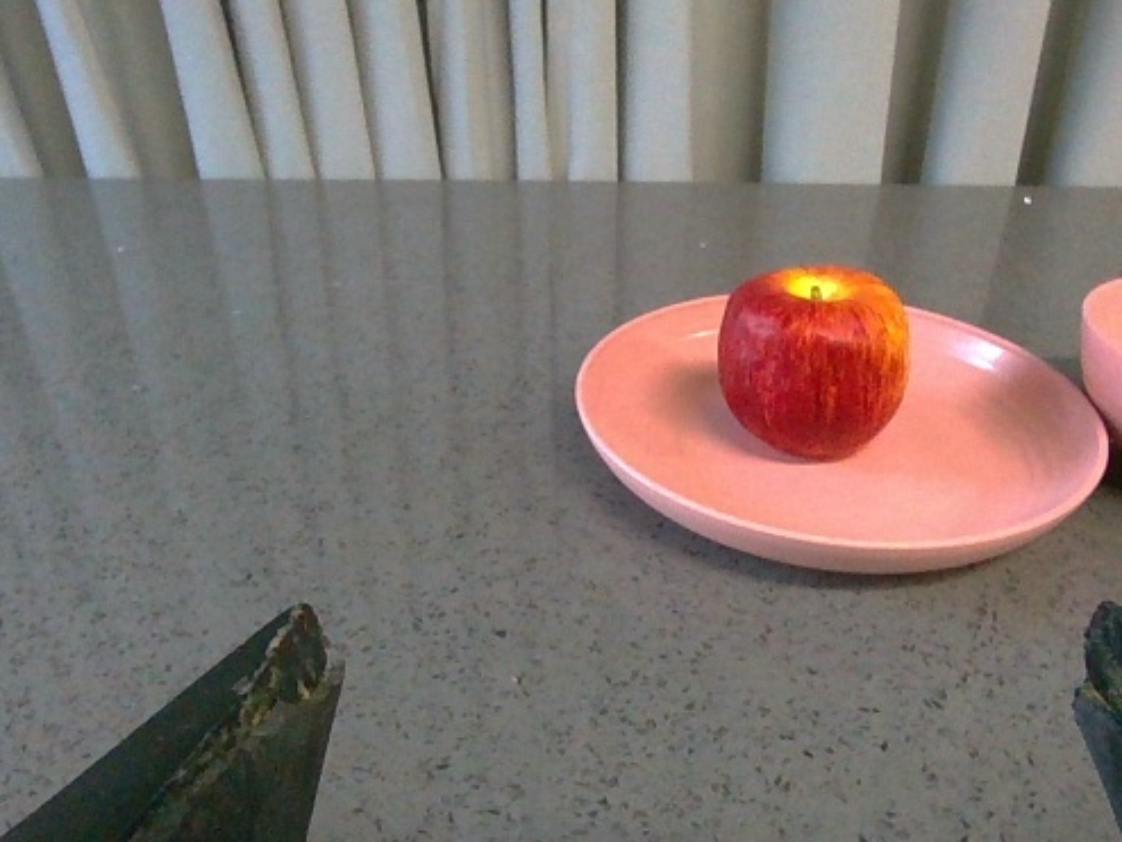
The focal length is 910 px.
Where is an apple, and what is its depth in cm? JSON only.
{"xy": [814, 334], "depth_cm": 30.9}
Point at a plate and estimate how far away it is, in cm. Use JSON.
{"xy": [995, 445], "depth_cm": 35.3}
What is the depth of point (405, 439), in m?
0.37
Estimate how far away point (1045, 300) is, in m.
0.51
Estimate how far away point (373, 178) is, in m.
0.71
